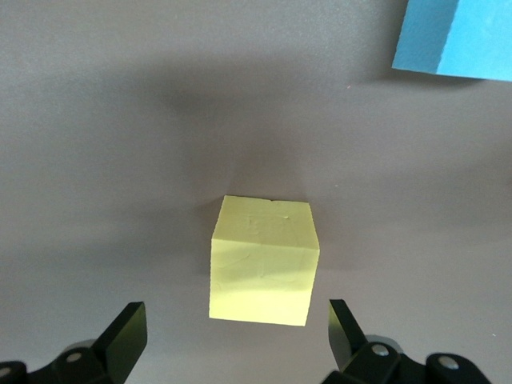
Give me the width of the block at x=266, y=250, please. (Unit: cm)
~6.1 cm

